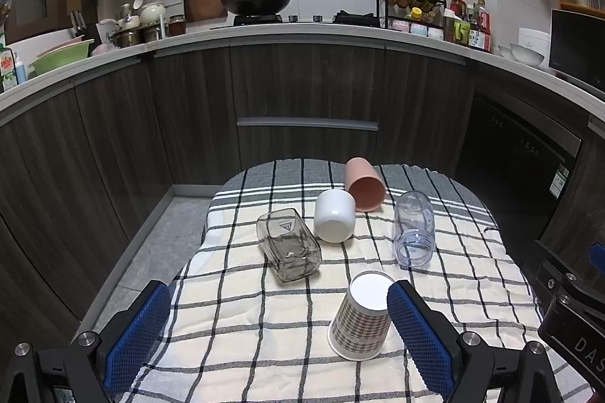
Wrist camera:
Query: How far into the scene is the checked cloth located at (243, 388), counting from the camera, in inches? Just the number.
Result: 9.4
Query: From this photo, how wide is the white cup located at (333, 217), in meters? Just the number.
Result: 0.063
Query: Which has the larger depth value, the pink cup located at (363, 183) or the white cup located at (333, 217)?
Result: pink cup
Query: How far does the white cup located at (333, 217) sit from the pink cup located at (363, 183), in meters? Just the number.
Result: 0.126
